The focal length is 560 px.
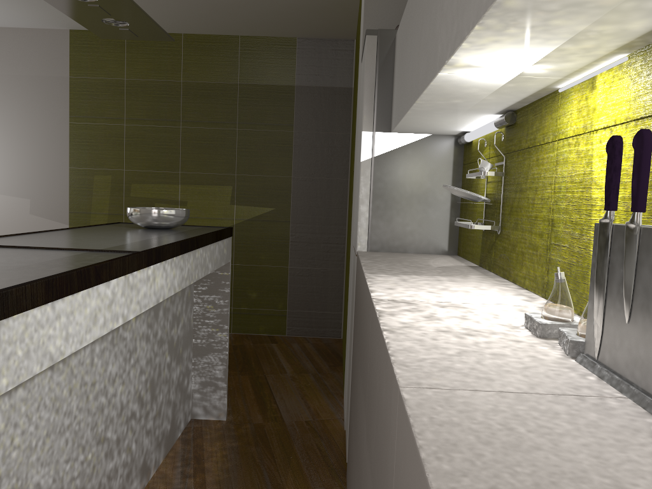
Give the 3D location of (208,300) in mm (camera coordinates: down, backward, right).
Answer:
(324, -3249, -676)

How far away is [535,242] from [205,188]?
408cm

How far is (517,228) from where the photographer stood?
174 cm

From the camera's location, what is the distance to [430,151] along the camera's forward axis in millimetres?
2568

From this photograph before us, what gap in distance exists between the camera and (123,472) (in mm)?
2253

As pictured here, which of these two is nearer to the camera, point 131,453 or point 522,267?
point 522,267

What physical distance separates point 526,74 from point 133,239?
157 centimetres

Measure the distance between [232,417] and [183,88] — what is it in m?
3.14

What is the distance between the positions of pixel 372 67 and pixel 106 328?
1652 millimetres

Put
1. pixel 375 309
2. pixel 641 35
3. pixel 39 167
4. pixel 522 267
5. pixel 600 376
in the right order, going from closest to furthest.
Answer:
pixel 600 376
pixel 641 35
pixel 375 309
pixel 522 267
pixel 39 167

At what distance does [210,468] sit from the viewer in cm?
272

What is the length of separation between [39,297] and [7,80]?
16.3ft

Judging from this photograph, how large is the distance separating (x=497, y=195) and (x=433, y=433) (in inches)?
59.6

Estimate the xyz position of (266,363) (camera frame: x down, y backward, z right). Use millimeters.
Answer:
(939, -4440, -468)

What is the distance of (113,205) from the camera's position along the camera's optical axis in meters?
5.28

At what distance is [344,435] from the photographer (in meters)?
3.17

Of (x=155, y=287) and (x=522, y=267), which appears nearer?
(x=522, y=267)

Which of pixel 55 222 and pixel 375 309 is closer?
pixel 375 309

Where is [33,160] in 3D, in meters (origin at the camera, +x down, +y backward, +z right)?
(-0.78, -5.26, -2.73)

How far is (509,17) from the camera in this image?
913 mm

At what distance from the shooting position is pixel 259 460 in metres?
2.83

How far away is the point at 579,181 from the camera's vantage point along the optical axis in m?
1.30

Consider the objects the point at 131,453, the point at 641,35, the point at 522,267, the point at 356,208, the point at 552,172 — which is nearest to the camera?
the point at 641,35
